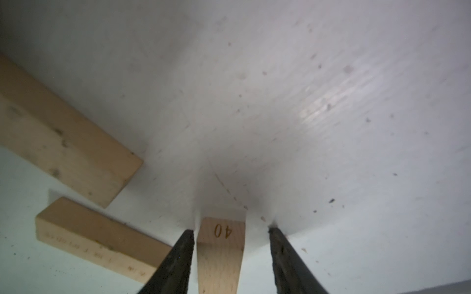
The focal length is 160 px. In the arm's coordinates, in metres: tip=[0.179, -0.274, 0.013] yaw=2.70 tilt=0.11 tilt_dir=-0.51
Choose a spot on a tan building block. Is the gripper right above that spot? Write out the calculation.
Tan building block: at (220, 254)
Where the gripper would land: (234, 238)
Gap right in the picture ≈ -0.006 m
Gap up in the picture ≈ 0.001 m
Picture right, in the arm's axes = (cos(yaw), sin(yaw)) = (cos(2.70), sin(2.70)) = (-0.904, 0.427)
Picture up, in the arm's axes = (-sin(yaw), cos(yaw)) = (-0.427, -0.904)
Move = gap right × picture right + gap up × picture up = -0.006 × (-0.904, 0.427) + 0.001 × (-0.427, -0.904) = (0.005, -0.003) m
Target = tip + move = (0.179, -0.274) + (0.005, -0.003) = (0.184, -0.277) m
Length of the move = √(0.005² + (-0.003)²) = 0.006 m
Lined up (within 0.02 m)? 0.006 < 0.02, so yes
